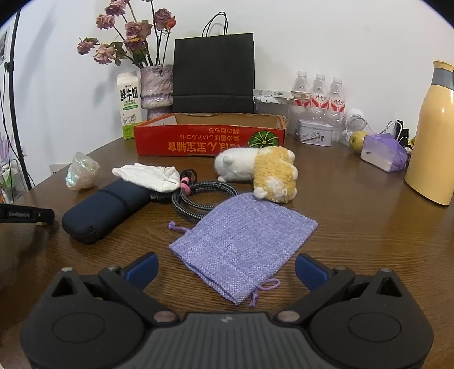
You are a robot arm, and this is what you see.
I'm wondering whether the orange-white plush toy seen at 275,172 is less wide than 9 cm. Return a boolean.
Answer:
true
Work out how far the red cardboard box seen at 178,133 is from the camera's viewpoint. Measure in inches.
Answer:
about 15.9 in
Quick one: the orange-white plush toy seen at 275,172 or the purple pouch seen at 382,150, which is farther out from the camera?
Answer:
the purple pouch
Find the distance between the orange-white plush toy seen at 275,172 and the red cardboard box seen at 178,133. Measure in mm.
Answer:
about 244 mm
